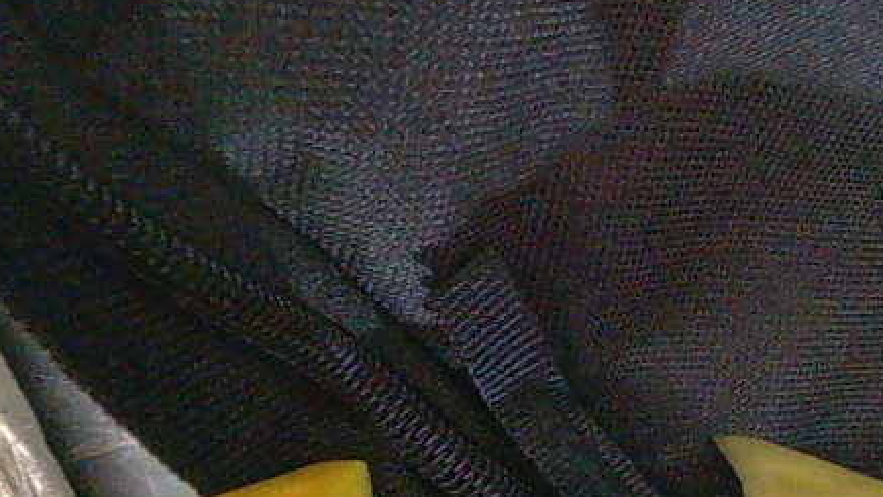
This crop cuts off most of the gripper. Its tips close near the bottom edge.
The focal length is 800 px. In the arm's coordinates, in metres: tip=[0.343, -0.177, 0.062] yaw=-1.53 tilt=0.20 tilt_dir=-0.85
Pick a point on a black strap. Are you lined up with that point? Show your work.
Black strap: at (492, 337)
Where the gripper would land: (520, 408)
Error right in the picture ~ -0.004 m
Error up in the picture ~ 0.011 m
Picture right, in the arm's axes = (cos(yaw), sin(yaw)) = (cos(-1.53), sin(-1.53)) = (0.041, -0.999)
Picture up, in the arm's axes = (-sin(yaw), cos(yaw)) = (0.999, 0.041)
Move = error right * picture right + error up * picture up = -0.004 * (0.041, -0.999) + 0.011 * (0.999, 0.041) = (0.011, 0.004) m
New position = tip + move = (0.343, -0.177) + (0.011, 0.004) = (0.354, -0.173) m
Distance to move = sqrt(0.011**2 + 0.004**2) = 0.012 m
Lined up (within 0.02 m)? 0.012 < 0.02, so yes
